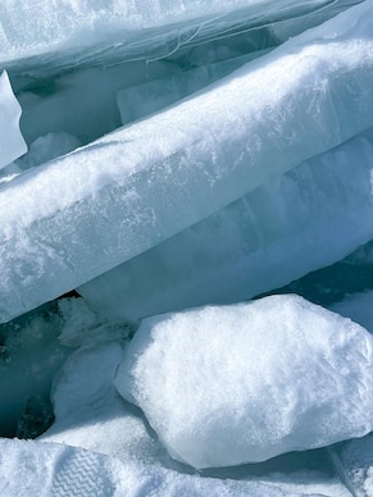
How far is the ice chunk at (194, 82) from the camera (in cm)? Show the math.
Opposite edges: (117, 107), (270, 49)
True span ≈ 28.8 cm
Span in pixels = sqrt((270 - 117)^2 + (107 - 49)^2) = 164 px
Focal length ≈ 780 px
Depth = focal length * true span / span in pixels = 780 * 28.8 / 164 = 137.0 cm
